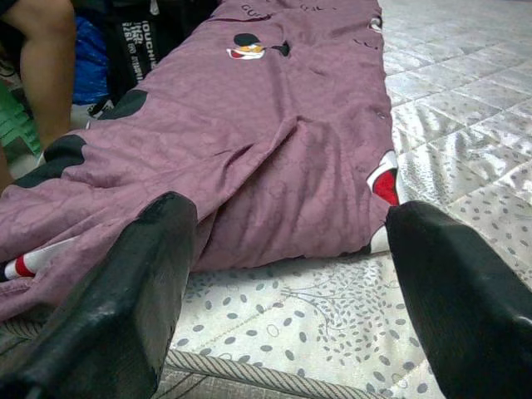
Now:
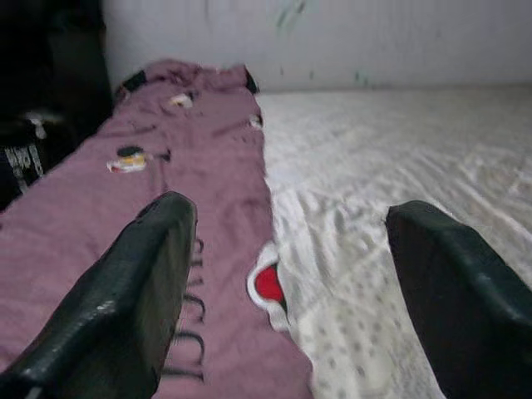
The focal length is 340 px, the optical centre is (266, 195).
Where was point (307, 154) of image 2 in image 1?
[431, 69]
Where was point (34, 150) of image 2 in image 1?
[146, 26]
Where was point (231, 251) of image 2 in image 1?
[356, 151]
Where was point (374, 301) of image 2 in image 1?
[490, 226]
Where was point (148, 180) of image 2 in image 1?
[268, 71]
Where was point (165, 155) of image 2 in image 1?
[283, 48]
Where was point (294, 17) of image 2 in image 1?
out of view
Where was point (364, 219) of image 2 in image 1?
[489, 149]
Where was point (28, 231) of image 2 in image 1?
[170, 100]
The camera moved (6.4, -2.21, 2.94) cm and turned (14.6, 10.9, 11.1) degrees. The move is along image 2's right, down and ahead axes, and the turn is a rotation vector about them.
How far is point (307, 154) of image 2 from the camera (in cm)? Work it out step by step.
Same point in image 1: (431, 69)
Lens distortion: small
Without the rotation = (431, 69) rotated by (-14.6, -10.9, -11.1) degrees = (334, 146)
Parallax in x = 334 - 307 = 27 px
Pixels from centre = 334 - 266 = 68 px
Depth = (focal length * move right - pixels from centre * move ahead) / parallax = (340 * 6.4 - 68 * 2.94) / 27 = (2176 - 199.92) / 27 = 1976.08 / 27 = 73.2 cm
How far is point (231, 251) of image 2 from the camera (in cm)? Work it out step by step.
Same point in image 1: (356, 151)
Lens distortion: small
Without the rotation = (356, 151) rotated by (-14.6, -10.9, -11.1) degrees = (288, 228)
Parallax in x = 288 - 231 = 57 px
Pixels from centre = 288 - 266 = 22 px
Depth = (focal length * move right - pixels from centre * move ahead) / parallax = (340 * 6.4 - 22 * 2.94) / 57 = (2176 - 64.68) / 57 = 2111.32 / 57 = 37.0 cm
